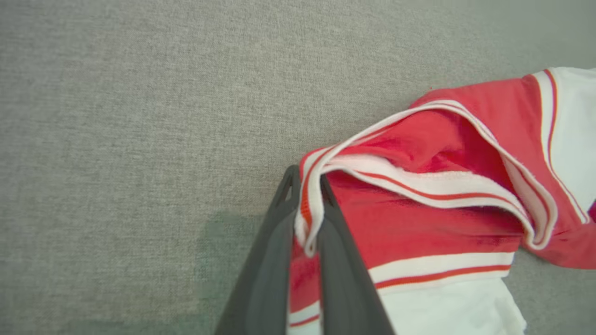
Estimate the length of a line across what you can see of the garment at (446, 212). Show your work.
Physical size ≈ 12.0 cm
Edges: (424, 95), (459, 282)
Apparent size = √((459 - 424)² + (282 - 95)²) = 190 px
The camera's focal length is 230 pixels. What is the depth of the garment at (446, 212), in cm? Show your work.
Distance = focal length · physical size / apparent size = 230 · 12.0 / 190 = 14.5 cm
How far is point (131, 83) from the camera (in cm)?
12.0
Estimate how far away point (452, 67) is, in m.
0.199
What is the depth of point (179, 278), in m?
0.104
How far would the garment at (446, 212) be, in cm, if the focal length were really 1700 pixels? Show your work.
Distance = focal length · physical size / apparent size = 1700 · 12.0 / 190 = 107.4 cm
